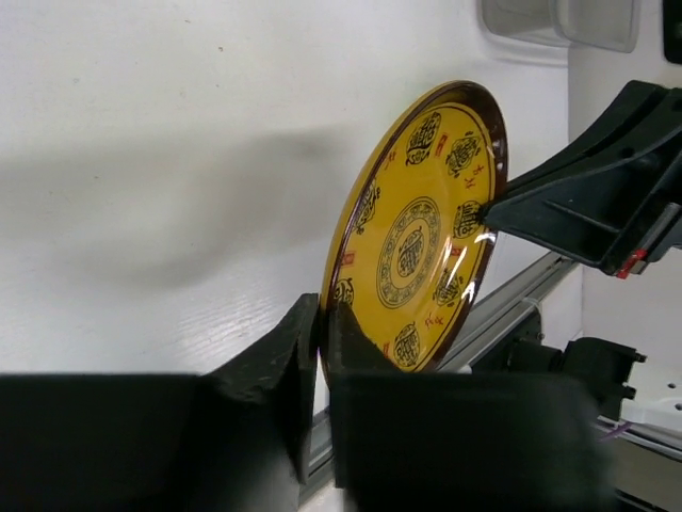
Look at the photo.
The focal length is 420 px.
closest between the surface at [521, 22] and the surface at [33, 449] = surface at [33, 449]
nearer the camera, the surface at [204, 306] or the surface at [123, 22] = surface at [123, 22]
the surface at [117, 110] distance from viewpoint (cm) = 22.1
depth at the surface at [438, 188] (cm) = 20.4
measured depth of the surface at [234, 176] (cm) = 27.3
the surface at [123, 22] distance from the surface at [33, 449] (cm) = 25.2
